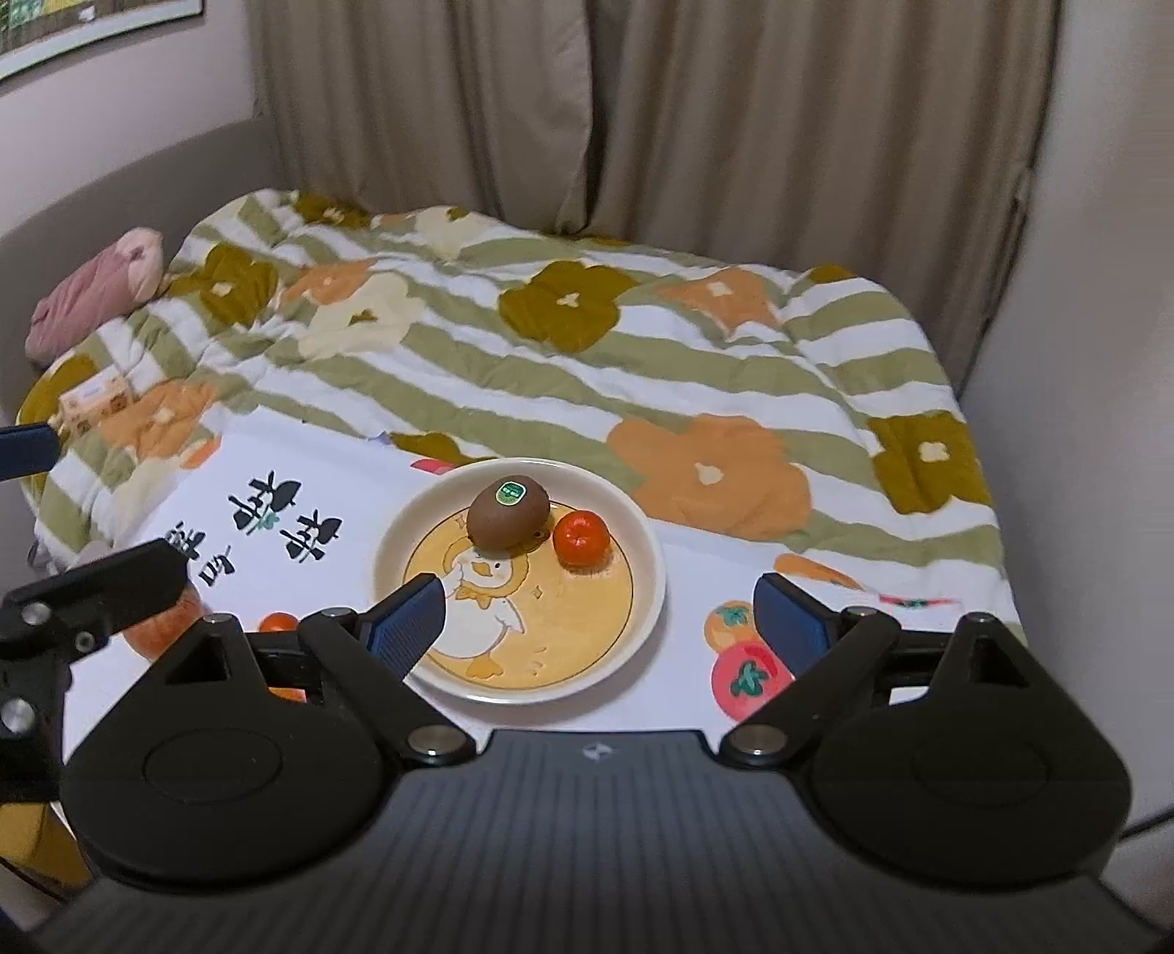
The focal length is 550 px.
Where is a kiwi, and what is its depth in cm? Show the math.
Position in the image: (511, 511)
Endpoints: (467, 533), (547, 493)
Size in pixels = √((547 − 467)² + (533 − 493)²) = 89 px
Actual size ≈ 6.2 cm
Distance from the camera = focal length × actual size / size in pixels = 550 × 6.2 / 89 = 38.3 cm
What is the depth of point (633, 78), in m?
0.976
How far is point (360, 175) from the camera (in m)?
1.367
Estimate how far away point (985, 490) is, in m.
0.641
